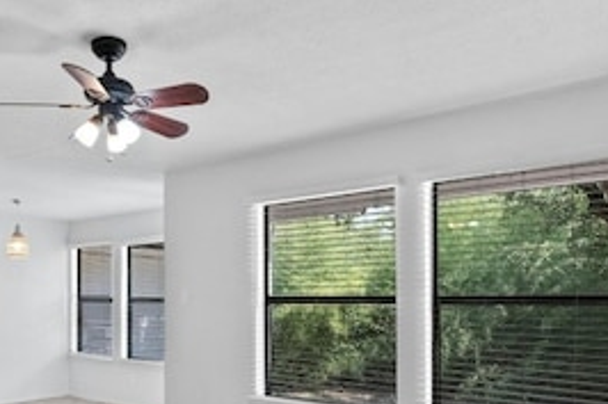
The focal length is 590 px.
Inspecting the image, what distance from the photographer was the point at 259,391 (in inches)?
177

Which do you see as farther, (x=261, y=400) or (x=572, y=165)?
(x=261, y=400)

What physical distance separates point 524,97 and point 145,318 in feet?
17.2

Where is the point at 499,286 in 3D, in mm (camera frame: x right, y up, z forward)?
(1105, -532, 3712)

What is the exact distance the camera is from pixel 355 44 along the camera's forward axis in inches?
114

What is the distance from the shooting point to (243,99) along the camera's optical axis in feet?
11.5

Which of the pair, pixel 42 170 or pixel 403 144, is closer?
pixel 403 144

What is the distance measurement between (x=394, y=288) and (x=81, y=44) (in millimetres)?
2516

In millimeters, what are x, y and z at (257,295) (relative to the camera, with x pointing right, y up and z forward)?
(-394, -752, 4595)

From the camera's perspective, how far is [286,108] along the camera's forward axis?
146 inches

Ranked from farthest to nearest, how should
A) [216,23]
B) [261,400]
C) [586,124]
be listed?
[261,400] → [586,124] → [216,23]

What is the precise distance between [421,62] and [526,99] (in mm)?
871

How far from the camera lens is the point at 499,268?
3738 millimetres

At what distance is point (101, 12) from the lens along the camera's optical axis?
237cm

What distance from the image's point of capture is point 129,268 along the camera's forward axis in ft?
24.5

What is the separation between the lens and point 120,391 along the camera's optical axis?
7174mm

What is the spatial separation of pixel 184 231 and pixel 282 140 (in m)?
1.29

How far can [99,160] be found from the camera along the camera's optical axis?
15.4 ft

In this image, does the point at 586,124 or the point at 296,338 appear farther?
the point at 296,338

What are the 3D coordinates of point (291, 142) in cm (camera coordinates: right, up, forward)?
(-14, 40, 447)

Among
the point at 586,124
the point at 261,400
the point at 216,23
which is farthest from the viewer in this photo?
the point at 261,400

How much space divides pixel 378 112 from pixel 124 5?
193 centimetres

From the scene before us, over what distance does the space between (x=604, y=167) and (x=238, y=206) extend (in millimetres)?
2428
